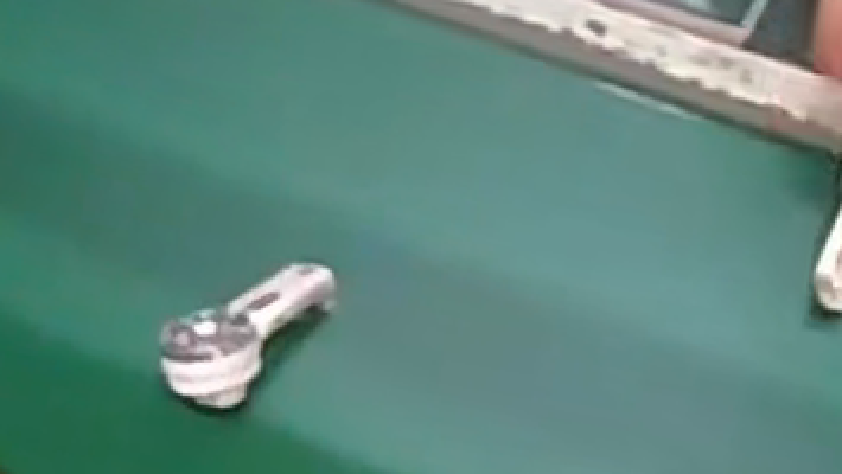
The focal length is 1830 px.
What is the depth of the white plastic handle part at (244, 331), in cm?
77.2
